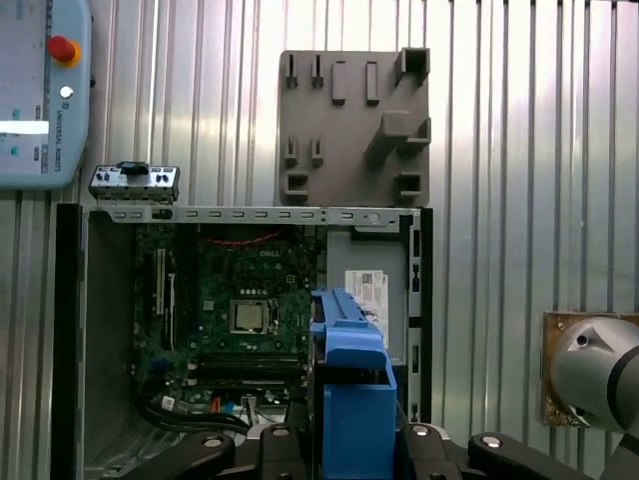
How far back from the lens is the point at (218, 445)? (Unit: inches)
4.1

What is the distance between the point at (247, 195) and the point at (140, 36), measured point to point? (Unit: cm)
27.2

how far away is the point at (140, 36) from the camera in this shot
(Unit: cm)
55.1

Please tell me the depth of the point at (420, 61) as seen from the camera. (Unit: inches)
20.8

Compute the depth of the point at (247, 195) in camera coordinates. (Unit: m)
0.548

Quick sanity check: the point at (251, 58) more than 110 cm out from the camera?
no

